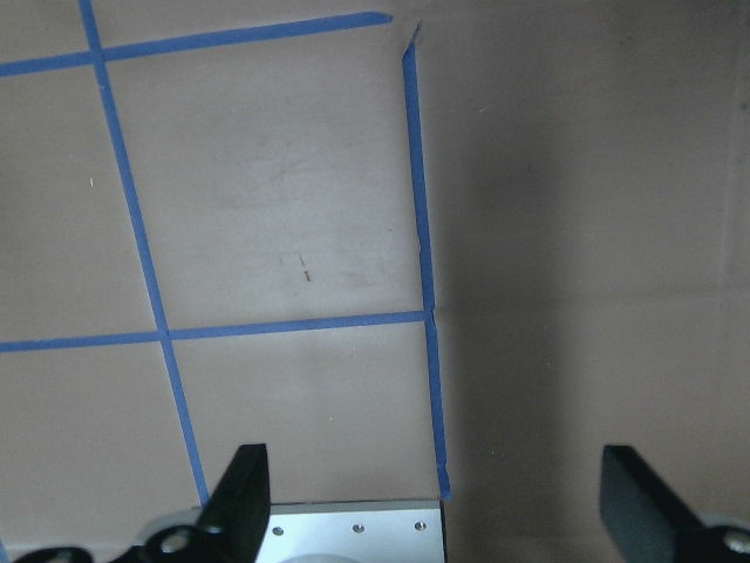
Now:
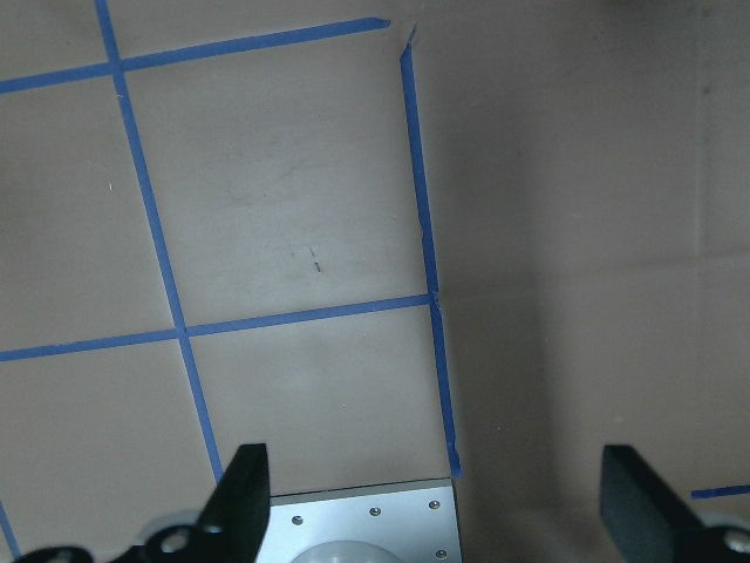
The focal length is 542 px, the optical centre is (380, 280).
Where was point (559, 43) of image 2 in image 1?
[581, 47]
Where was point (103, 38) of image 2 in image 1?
[85, 23]
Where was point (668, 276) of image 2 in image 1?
[685, 305]
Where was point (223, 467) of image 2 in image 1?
[208, 470]
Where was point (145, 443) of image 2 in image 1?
[127, 445]
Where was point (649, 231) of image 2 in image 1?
[668, 257]
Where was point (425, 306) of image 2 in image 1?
[420, 323]
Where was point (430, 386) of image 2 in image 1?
[421, 406]
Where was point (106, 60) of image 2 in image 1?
[87, 49]
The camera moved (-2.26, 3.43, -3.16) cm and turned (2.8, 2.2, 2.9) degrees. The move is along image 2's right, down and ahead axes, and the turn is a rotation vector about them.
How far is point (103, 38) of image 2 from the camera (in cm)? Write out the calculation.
In image 1: (85, 23)
Lens distortion: small
With the camera's turn undone = (85, 23) rotated by (-2.8, -2.2, -2.9) degrees = (52, 65)
Shift in x = 52 - 103 = -51 px
Pixels from centre = 52 - 380 = -328 px
Depth = (focal length * move right - pixels from centre * move ahead) / shift = (542 * (-2.26) - (-328) * (-3.16)) / (-51) = (-1224.92 - 1036.48) / (-51) = -2261.4 / (-51) = 44.3 cm
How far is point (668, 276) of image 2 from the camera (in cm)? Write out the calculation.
In image 1: (685, 305)
Lens distortion: small
With the camera's turn undone = (685, 305) rotated by (-2.8, -2.2, -2.9) degrees = (660, 316)
Shift in y = 316 - 276 = 40 px
Pixels from centre = 316 - 280 = 36 px
Depth = (focal length * move down - pixels from centre * move ahead) / shift = (542 * 3.43 - 36 * (-3.16)) / 40 = (1859.06 - (-113.76)) / 40 = 1972.82 / 40 = 49.3 cm
